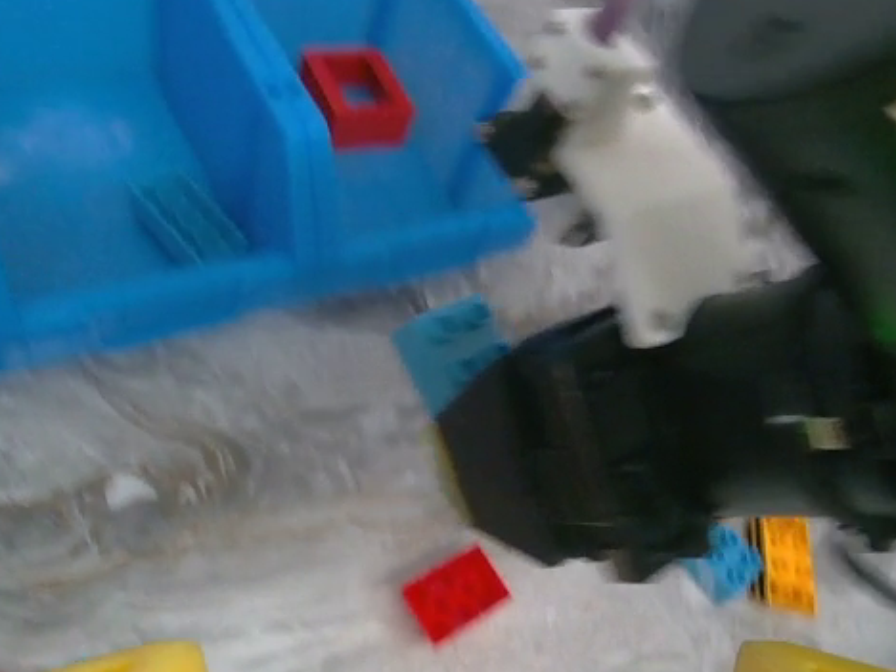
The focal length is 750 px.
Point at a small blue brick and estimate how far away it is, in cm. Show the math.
Position in the image: (452, 341)
Endpoints: (411, 374), (497, 329)
Span in pixels = sqrt((497 - 411)^2 + (374 - 329)^2) = 97 px
Physical span: about 3.5 cm
Depth = focal length * physical span / span in pixels = 750 * 3.5 / 97 = 27.1 cm
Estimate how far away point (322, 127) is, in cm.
35.8
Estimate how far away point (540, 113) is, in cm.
18.1
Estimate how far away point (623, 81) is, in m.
0.176
